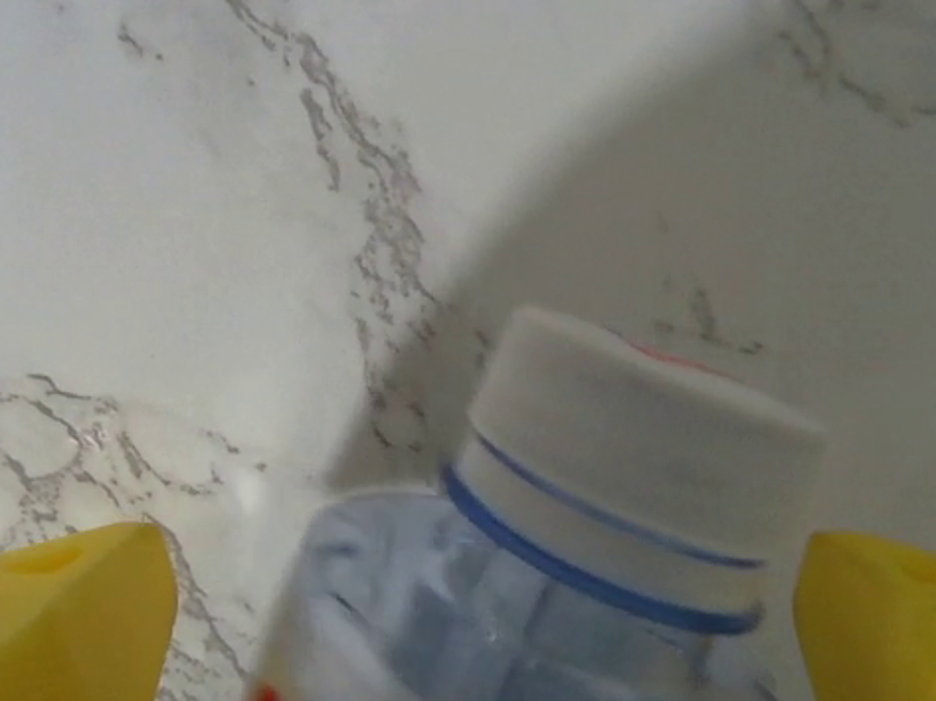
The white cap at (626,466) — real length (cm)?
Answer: Roughly 4.7 centimeters at its longest.
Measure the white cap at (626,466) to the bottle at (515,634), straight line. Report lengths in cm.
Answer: Looks like 2.3 centimeters.
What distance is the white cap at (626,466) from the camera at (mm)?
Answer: Roughly 90 millimeters from the viewpoint.
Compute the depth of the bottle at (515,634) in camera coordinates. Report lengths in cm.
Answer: The bottle at (515,634) sits about 8.1 centimeters away.
